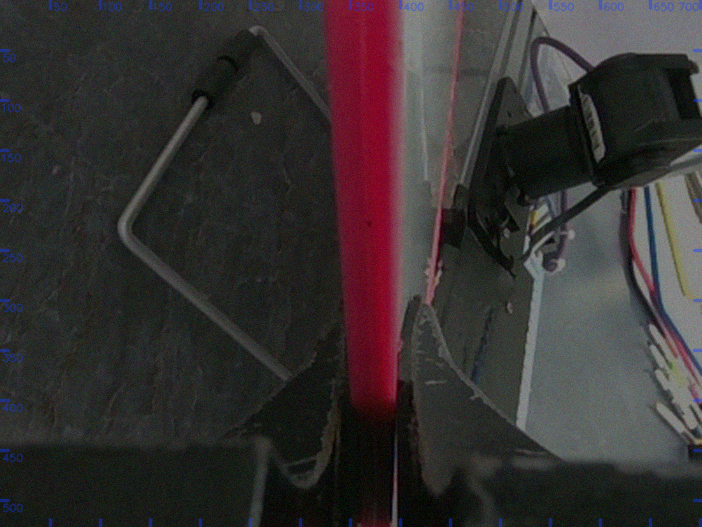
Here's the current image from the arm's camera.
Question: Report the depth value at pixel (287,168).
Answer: ~33.6 cm

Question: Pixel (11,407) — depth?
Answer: ~20.7 cm

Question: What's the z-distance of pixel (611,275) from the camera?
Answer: ~73.8 cm

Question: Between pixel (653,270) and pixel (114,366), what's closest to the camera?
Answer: Pixel (114,366)

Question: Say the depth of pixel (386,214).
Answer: ~6.9 cm

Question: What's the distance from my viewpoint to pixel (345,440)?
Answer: ~9.6 cm

